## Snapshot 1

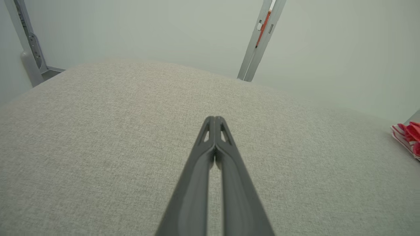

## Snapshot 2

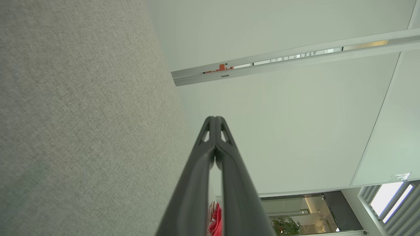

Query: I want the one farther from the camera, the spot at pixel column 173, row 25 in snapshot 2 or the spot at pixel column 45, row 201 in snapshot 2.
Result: The spot at pixel column 173, row 25 in snapshot 2.
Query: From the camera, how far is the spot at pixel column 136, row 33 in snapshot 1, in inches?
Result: Approximately 27.2 inches.
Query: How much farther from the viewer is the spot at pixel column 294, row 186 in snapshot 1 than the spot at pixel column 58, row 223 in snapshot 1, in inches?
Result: Approximately 3.0 inches.
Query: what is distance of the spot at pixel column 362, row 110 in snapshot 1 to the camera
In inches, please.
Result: Approximately 32.8 inches.
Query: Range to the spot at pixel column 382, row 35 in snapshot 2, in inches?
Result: Approximately 22.6 inches.
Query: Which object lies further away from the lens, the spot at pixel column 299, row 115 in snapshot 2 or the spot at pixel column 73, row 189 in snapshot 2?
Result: The spot at pixel column 299, row 115 in snapshot 2.
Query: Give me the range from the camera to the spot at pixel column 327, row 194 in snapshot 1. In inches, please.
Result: Approximately 8.4 inches.
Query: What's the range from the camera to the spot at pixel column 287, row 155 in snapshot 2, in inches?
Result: Approximately 37.1 inches.
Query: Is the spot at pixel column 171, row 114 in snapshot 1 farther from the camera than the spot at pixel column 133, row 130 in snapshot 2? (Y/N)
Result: Y.
